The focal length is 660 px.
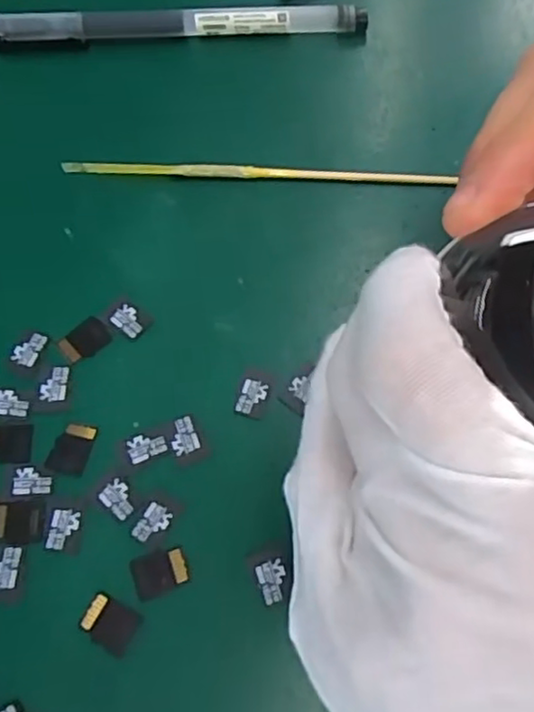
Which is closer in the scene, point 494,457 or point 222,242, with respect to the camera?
point 494,457

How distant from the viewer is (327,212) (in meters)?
0.230

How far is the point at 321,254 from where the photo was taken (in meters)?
0.224

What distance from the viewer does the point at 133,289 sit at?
22.5cm

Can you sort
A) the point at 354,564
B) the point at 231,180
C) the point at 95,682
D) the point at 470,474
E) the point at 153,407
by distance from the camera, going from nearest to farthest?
the point at 470,474 < the point at 354,564 < the point at 95,682 < the point at 153,407 < the point at 231,180

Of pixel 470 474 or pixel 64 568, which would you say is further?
pixel 64 568

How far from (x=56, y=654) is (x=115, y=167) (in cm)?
15.5

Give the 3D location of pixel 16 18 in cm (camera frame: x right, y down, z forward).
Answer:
(-9.7, -13.3, 26.0)

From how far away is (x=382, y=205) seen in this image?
0.228 meters

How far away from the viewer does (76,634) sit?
7.56 inches

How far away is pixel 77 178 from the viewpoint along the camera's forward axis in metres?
0.238

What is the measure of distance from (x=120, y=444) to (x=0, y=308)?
0.062 meters

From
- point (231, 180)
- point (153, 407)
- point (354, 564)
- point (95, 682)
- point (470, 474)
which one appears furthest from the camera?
point (231, 180)

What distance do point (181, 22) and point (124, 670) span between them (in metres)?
0.226

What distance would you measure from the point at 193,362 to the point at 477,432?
11.7 cm

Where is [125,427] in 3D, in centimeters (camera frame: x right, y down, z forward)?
(-4.2, 2.1, 21.0)

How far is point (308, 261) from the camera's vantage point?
22.4cm

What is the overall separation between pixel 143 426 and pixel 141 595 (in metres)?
0.048

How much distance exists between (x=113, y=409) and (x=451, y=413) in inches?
4.90

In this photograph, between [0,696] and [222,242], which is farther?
[222,242]

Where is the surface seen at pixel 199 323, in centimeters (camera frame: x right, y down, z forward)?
(-2.1, -1.1, 21.9)

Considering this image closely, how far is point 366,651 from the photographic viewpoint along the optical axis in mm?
127

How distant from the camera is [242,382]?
212 millimetres
